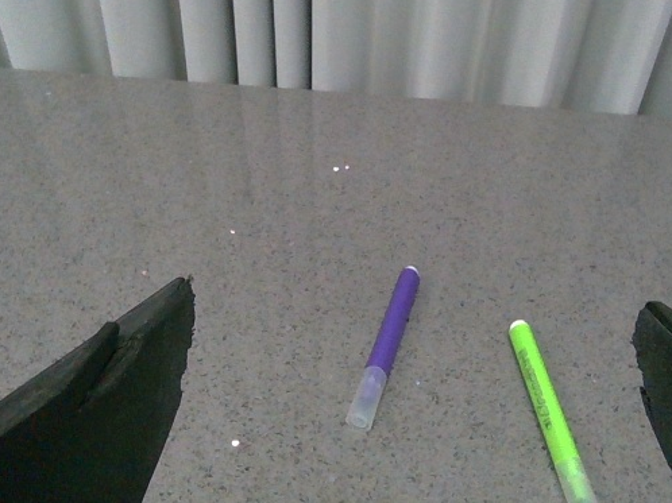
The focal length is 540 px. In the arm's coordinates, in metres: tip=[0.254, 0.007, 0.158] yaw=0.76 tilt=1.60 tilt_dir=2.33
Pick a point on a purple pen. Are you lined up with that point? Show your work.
Purple pen: pixel (387, 345)
Going straight down, the gripper lands: below the picture
Offset right in the picture ≈ 0.011 m
Offset up in the picture ≈ 0.180 m
Picture right, in the arm's axes = (cos(yaw), sin(yaw)) = (cos(0.76), sin(0.76)) = (0.725, 0.689)
Picture up, in the arm's axes = (-sin(yaw), cos(yaw)) = (-0.689, 0.725)
Move = offset right × picture right + offset up × picture up = 0.011 × (0.725, 0.689) + 0.180 × (-0.689, 0.725) = (-0.116, 0.138) m
Target = tip + move = (0.254, 0.007) + (-0.116, 0.138) = (0.138, 0.145) m
Length of the move = √((-0.116)² + 0.138²) = 0.180 m
Lined up (within 0.02 m)? 0.180 ≥ 0.02, so no
